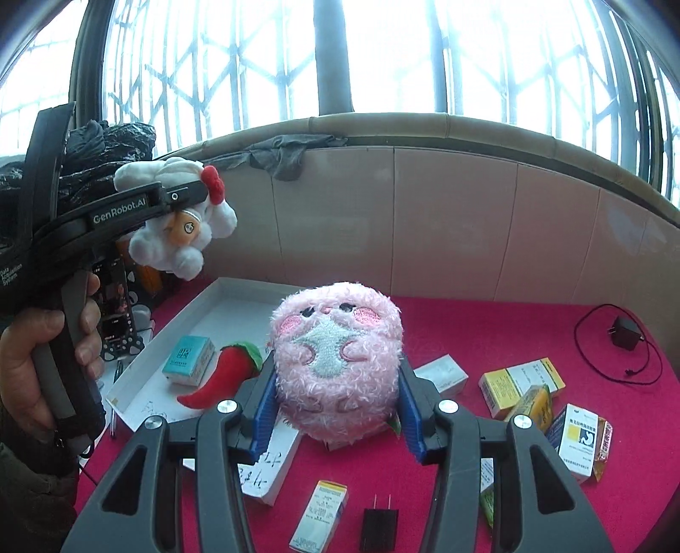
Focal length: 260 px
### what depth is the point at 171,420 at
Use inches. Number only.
9.7

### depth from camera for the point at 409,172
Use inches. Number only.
13.8

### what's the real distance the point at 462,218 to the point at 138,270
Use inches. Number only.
21.2

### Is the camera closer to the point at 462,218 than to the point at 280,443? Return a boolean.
false

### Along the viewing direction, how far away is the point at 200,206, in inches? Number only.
7.3

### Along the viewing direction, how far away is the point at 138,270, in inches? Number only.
13.8

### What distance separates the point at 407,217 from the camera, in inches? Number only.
15.3

